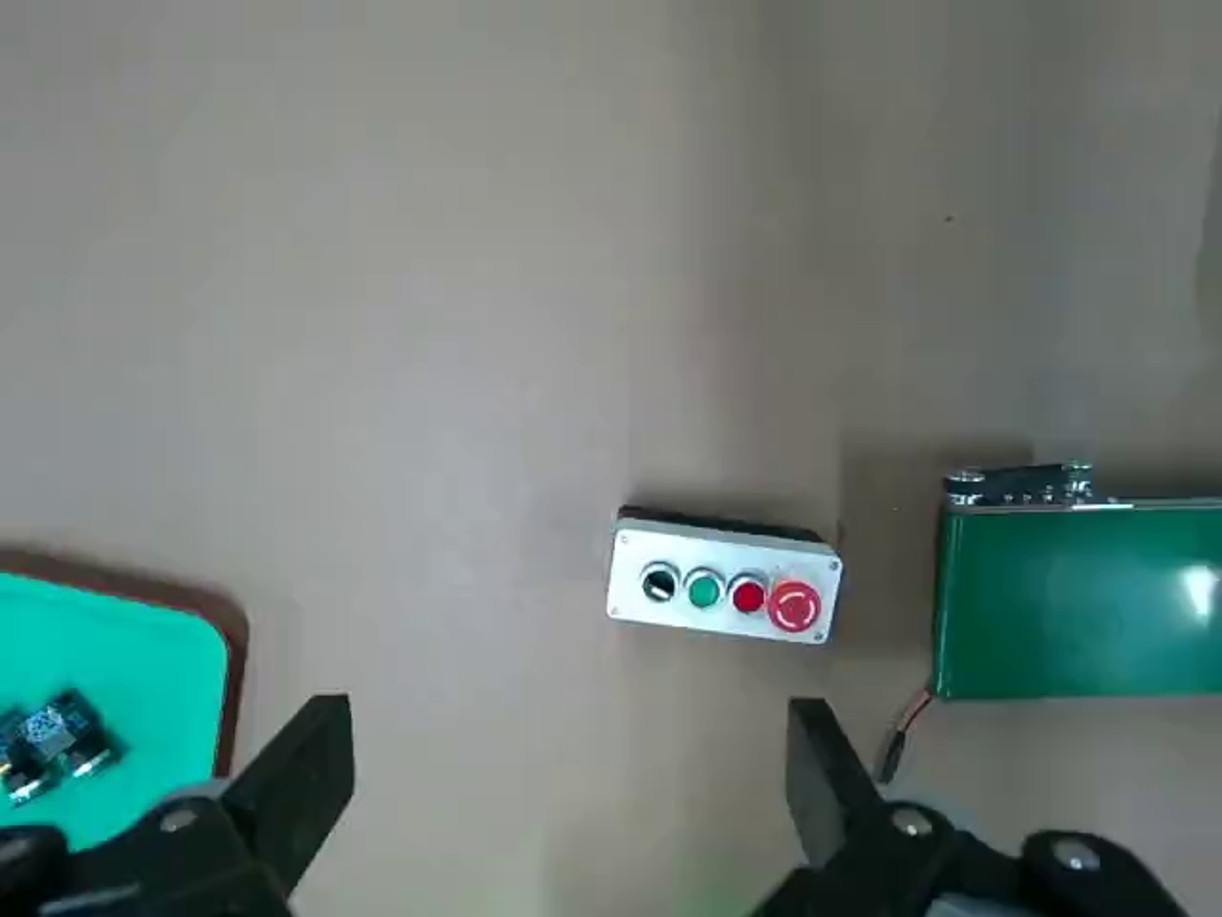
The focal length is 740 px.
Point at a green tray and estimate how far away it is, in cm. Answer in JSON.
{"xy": [149, 663], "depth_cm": 63.4}
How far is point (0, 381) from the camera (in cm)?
59.4
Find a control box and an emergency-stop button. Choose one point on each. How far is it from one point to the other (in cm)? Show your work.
Control box: pixel (684, 572), depth ~ 55.1 cm
Emergency-stop button: pixel (795, 602), depth ~ 53.9 cm
Difference across the image ~ 8.2 cm
Depth difference = 55.1 - 53.9 = 1.2 cm
Distance = sqrt(difference across the image**2 + depth difference**2) = sqrt(8.2**2 + 1.2**2) = 8.3 cm
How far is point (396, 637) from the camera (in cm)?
63.9
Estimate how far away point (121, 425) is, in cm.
60.1
